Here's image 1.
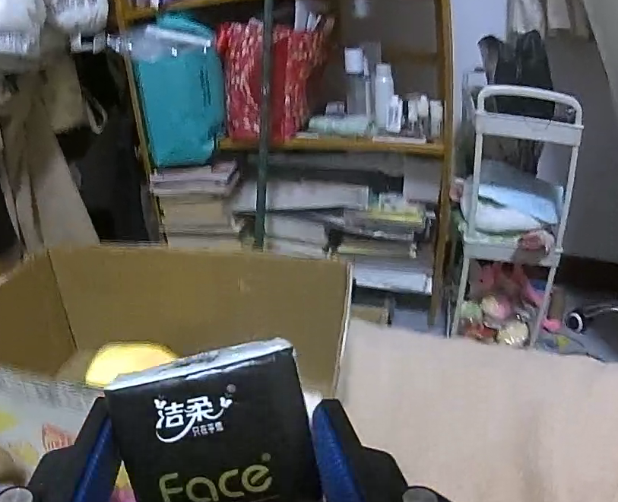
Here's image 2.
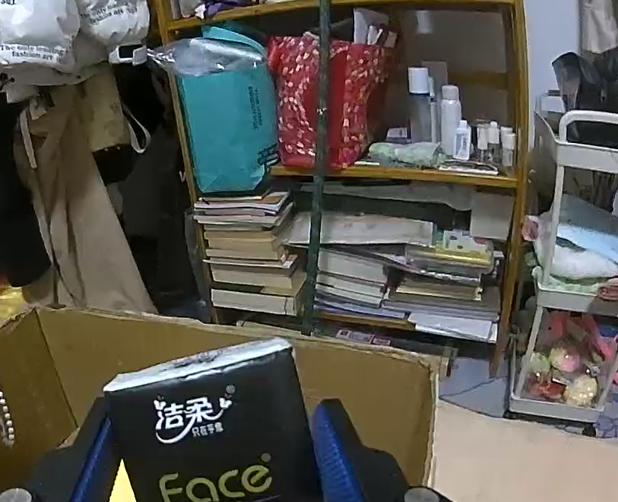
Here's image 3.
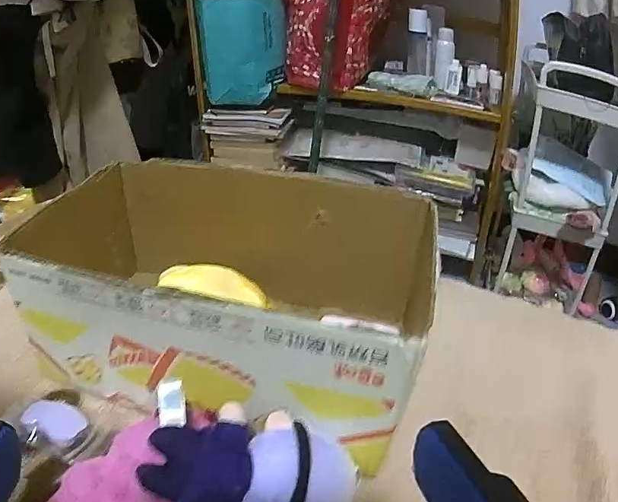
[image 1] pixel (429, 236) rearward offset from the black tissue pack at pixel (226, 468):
945 mm
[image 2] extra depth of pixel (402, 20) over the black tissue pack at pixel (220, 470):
883 mm
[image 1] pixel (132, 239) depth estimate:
1192 mm
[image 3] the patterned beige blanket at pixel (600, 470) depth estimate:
251 mm
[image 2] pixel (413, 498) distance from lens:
75 mm
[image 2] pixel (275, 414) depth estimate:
100 mm
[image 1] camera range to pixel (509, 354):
393 mm
